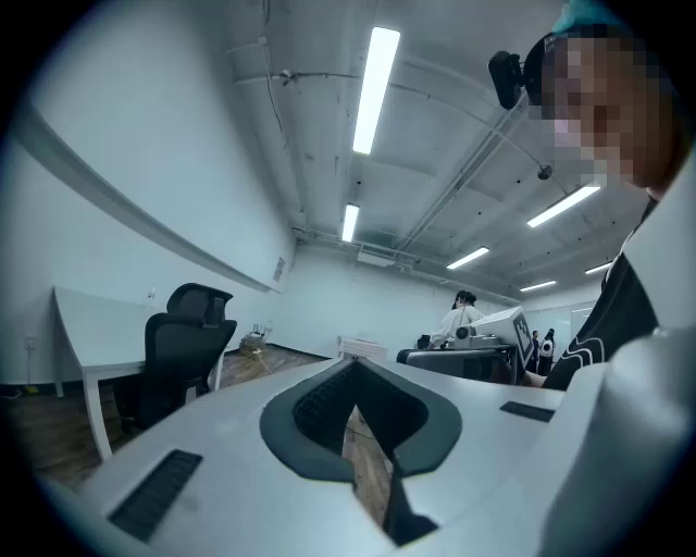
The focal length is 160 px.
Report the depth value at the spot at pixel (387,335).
Looks like 13.6 ft.
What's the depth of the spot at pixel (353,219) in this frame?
Close to 8.6 ft.
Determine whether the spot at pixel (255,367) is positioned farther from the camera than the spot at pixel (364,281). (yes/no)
no
